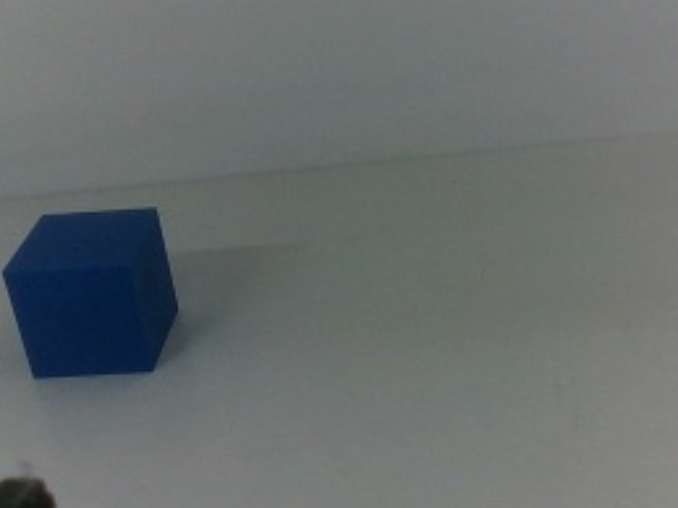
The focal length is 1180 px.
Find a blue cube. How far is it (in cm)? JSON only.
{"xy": [90, 294], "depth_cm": 46.7}
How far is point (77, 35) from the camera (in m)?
0.634
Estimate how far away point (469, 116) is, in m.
0.659
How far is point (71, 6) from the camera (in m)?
0.627
